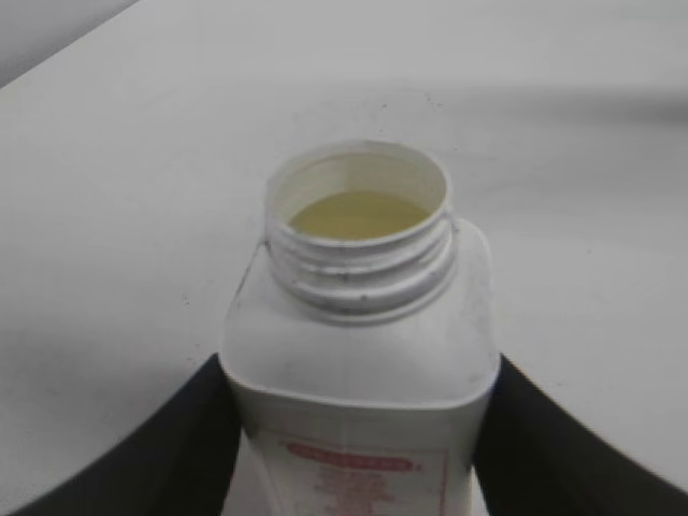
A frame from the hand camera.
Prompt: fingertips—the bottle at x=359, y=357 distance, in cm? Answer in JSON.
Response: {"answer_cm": 2.4}

